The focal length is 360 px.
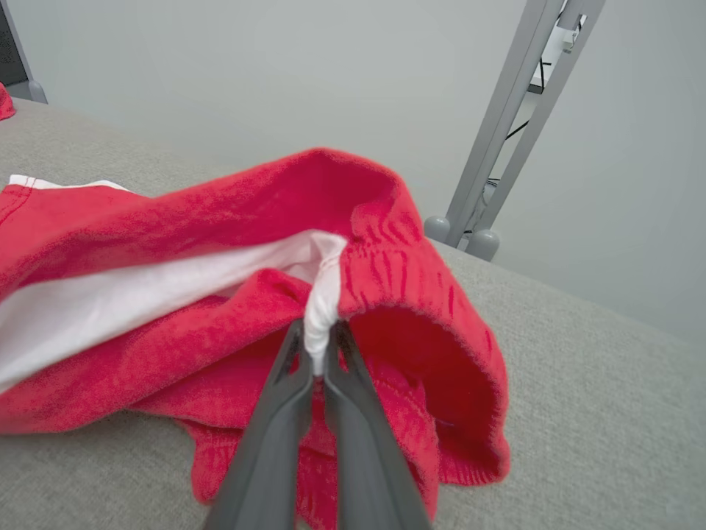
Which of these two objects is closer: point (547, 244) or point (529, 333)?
point (529, 333)

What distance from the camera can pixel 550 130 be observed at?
0.462m

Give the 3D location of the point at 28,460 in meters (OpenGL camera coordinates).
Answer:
(-0.118, -0.071, -0.113)

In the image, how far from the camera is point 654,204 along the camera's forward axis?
450 millimetres

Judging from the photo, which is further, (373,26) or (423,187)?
(423,187)

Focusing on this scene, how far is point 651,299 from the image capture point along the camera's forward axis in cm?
50.0

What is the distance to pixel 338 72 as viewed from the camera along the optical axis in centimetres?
52.3

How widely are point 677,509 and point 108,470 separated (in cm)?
23.3

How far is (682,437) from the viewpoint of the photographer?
0.619ft

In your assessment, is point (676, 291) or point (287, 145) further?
point (287, 145)

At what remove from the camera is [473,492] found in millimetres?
140

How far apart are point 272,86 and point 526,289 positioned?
0.489 m

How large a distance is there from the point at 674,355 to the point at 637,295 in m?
0.304

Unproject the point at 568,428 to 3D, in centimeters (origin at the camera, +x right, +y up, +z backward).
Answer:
(10.2, -7.8, -17.6)

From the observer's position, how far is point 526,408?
7.08 inches

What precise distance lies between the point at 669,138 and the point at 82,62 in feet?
3.257

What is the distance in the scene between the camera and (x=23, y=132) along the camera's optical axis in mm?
334

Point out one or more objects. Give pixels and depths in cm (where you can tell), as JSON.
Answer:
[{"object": "garment", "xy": [137, 244]}, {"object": "metal post", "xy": [507, 126], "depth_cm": 47.3}]
